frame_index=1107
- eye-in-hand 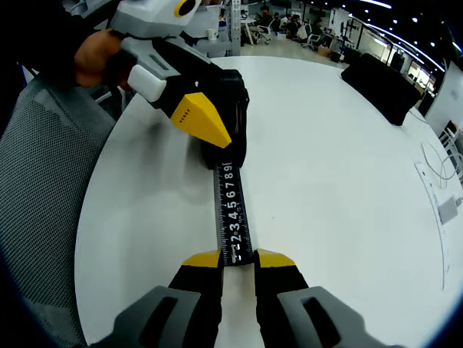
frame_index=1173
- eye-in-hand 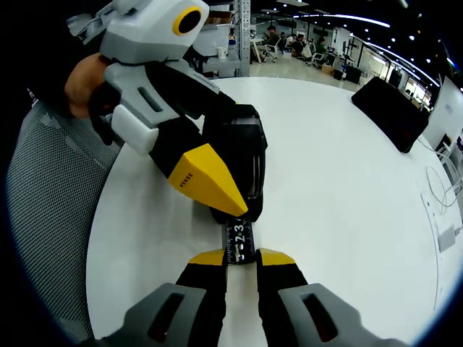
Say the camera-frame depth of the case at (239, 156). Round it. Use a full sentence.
The picture puts the case at (239, 156) at a depth of 9 cm.
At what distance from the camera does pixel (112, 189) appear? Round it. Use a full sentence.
Pixel (112, 189) has a depth from the camera of 17 cm.
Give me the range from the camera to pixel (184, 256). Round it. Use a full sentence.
From where the picture was taken, pixel (184, 256) is about 12 cm away.
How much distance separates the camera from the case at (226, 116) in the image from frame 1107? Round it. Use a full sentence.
The z-distance from the camera to the case at (226, 116) in the image from frame 1107 is 13 cm.
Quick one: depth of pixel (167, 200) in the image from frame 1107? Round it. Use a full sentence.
The distance between the lens and pixel (167, 200) in the image from frame 1107 is 15 cm.
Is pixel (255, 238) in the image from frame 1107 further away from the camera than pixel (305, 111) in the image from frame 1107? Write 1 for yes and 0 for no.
0
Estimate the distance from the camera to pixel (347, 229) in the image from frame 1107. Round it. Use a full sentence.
The picture puts pixel (347, 229) in the image from frame 1107 at a depth of 13 cm.
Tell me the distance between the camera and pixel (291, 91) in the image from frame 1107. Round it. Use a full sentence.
The depth at pixel (291, 91) in the image from frame 1107 is 27 cm.
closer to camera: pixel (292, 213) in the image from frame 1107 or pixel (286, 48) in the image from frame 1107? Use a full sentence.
Between pixel (292, 213) in the image from frame 1107 and pixel (286, 48) in the image from frame 1107, the lens is nearest to pixel (292, 213) in the image from frame 1107.
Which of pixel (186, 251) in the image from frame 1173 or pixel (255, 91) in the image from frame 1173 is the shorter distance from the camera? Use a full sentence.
Measured from the camera, the closer of pixel (186, 251) in the image from frame 1173 and pixel (255, 91) in the image from frame 1173 is pixel (186, 251) in the image from frame 1173.
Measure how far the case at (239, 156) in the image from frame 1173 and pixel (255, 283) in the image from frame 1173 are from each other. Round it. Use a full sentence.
The case at (239, 156) in the image from frame 1173 and pixel (255, 283) in the image from frame 1173 are 10 cm apart.
